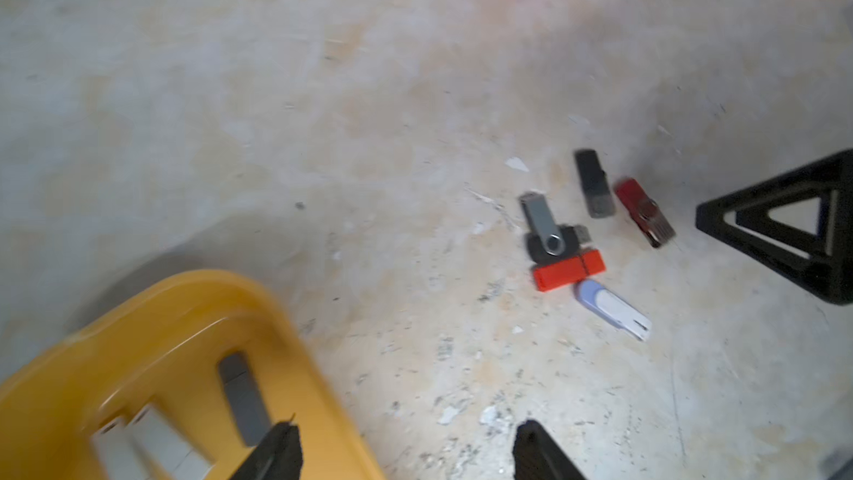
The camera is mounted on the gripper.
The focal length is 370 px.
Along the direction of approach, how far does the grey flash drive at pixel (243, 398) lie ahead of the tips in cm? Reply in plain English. Counting only the direction the gripper points, the grey flash drive at pixel (243, 398) is ahead of the jaw tips by 9.9 cm.
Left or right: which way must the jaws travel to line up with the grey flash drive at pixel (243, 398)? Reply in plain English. In the photo, the grey flash drive at pixel (243, 398) is found to the left of the gripper.
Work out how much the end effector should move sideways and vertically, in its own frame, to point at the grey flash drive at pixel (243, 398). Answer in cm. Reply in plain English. To center the grey flash drive at pixel (243, 398) on the tool axis, the gripper moves 10.8 cm left and 10.5 cm down.
